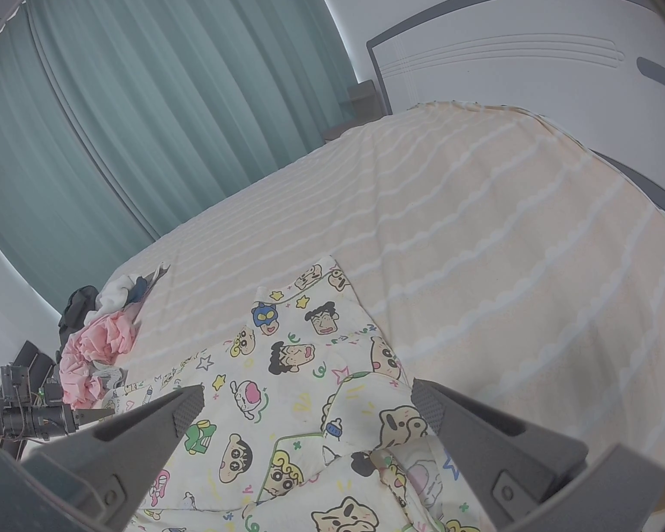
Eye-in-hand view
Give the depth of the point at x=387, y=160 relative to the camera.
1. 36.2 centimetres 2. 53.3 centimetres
2. 53.3 centimetres
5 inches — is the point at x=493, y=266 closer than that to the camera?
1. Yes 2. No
2. No
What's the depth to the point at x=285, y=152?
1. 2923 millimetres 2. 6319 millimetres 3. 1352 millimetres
3. 1352 millimetres
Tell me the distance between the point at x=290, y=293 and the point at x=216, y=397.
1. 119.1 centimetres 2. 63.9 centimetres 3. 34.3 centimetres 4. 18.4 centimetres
4. 18.4 centimetres
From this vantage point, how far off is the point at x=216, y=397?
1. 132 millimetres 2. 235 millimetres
2. 235 millimetres
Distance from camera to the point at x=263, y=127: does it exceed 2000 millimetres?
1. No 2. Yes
1. No
